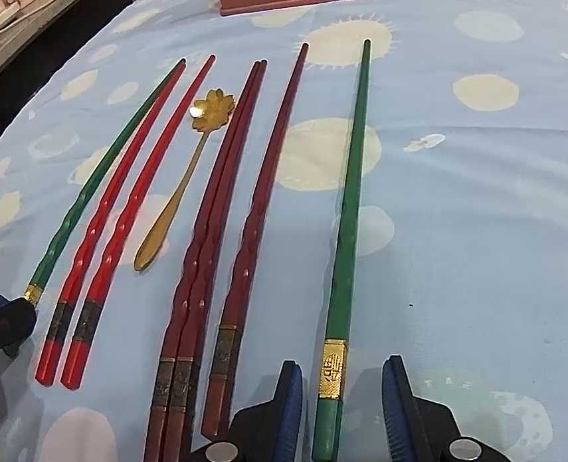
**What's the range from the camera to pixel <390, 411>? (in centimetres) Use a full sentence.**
The picture puts pixel <390, 411> at a depth of 9.8 cm.

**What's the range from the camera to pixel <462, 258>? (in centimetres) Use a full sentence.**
The picture puts pixel <462, 258> at a depth of 13.9 cm.

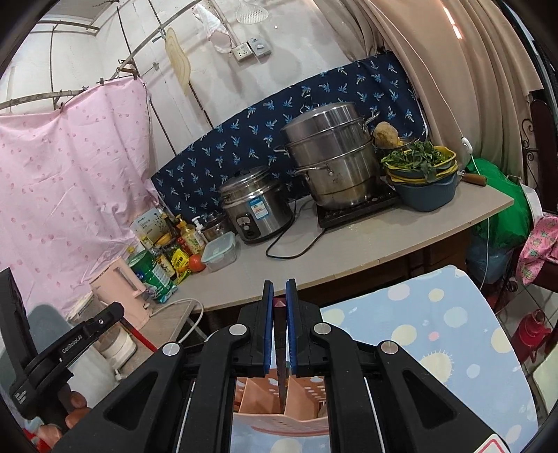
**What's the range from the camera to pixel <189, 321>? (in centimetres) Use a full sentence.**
The picture puts pixel <189, 321> at a depth of 65.2 cm.

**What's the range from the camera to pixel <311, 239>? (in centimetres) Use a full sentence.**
The picture puts pixel <311, 239> at a depth of 70.8 cm.

